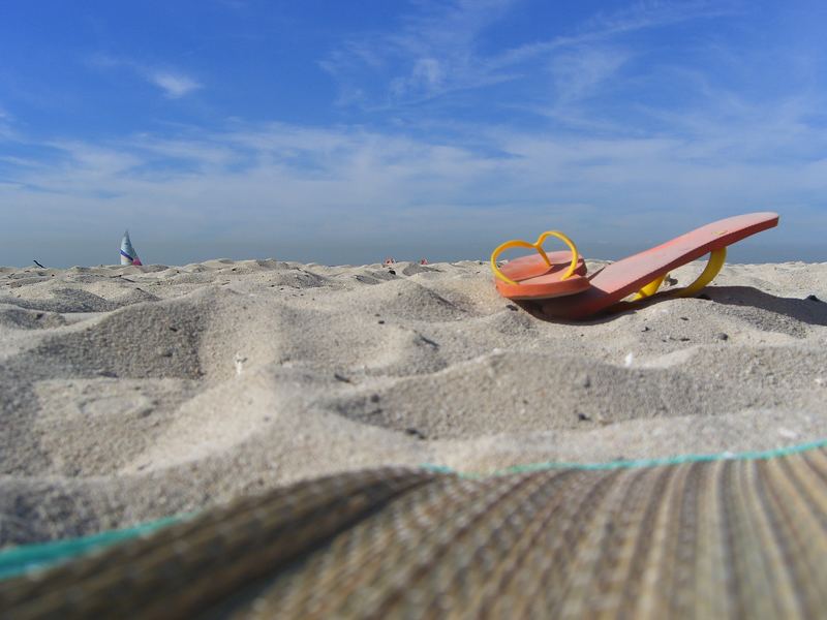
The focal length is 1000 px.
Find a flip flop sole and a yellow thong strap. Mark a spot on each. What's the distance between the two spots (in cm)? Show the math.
Flip flop sole: at (653, 266), depth ≈ 95.9 cm
Yellow thong strap: at (540, 251), depth ≈ 104.3 cm
Offset across the image ≈ 10.0 cm
Depth offset = 104.3 − 95.9 = 8.4 cm
Total distance = √(offset across the image² + depth offset²) = √(10.0² + 8.4²) = 13.1 cm
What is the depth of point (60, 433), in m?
0.64
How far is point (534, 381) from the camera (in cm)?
68.6
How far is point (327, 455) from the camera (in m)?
0.58
